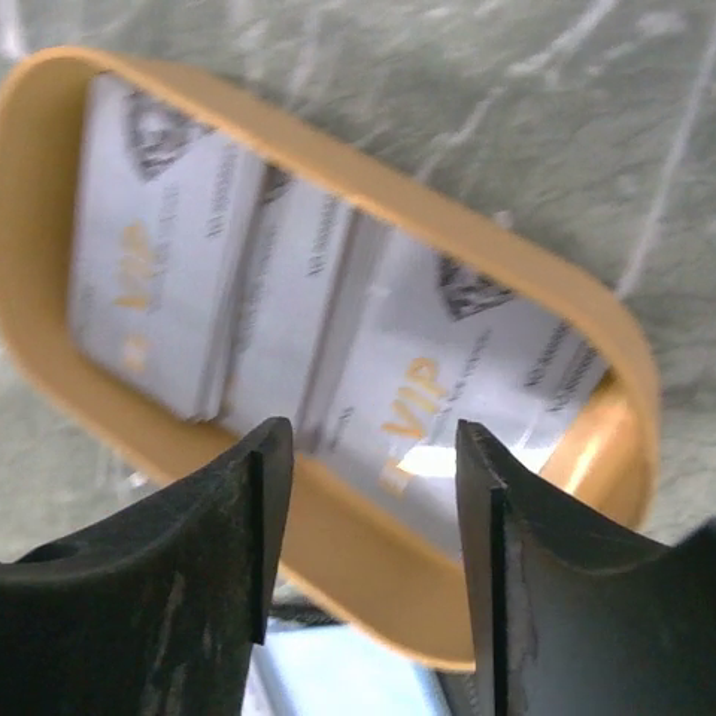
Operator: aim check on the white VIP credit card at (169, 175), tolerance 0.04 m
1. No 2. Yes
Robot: 1. No
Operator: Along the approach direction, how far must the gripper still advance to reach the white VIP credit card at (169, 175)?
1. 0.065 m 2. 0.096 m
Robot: 1. 0.065 m
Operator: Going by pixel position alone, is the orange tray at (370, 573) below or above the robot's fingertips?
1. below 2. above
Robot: 1. below
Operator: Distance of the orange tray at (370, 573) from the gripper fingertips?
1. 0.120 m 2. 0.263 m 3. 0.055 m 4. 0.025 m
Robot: 3. 0.055 m
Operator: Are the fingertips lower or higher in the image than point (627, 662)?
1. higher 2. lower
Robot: 1. higher
